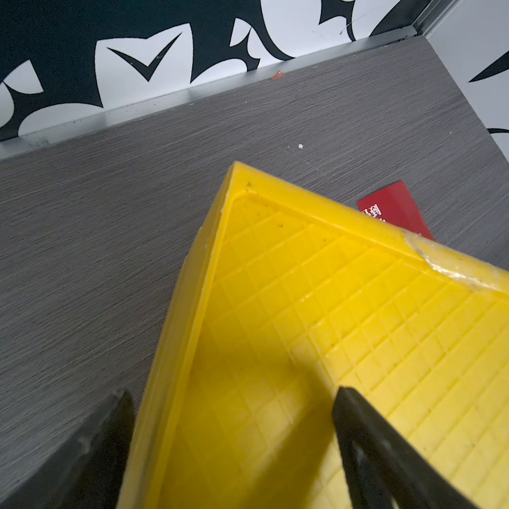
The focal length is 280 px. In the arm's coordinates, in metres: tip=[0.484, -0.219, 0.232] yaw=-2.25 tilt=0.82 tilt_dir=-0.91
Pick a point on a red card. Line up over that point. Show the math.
Red card: pixel (388, 205)
Going straight down, the gripper lands at: (228, 405)
Error right in the image: about 0.294 m
Error up in the image: about 0.203 m
Image right, in the arm's axes = (cos(yaw), sin(yaw)) = (cos(-2.25), sin(-2.25)) = (-0.628, -0.778)
Image up, in the arm's axes = (-sin(yaw), cos(yaw)) = (0.778, -0.628)
Move = error right * image right + error up * image up = 0.294 * (-0.628, -0.778) + 0.203 * (0.778, -0.628) = (-0.027, -0.356) m
Target = tip + move = (0.484, -0.219) + (-0.027, -0.356) = (0.457, -0.575) m
Length of the move = sqrt((-0.027)^2 + (-0.356)^2) = 0.357 m
Lined up before moving (within 0.02 m)? 0.357 >= 0.02, so no
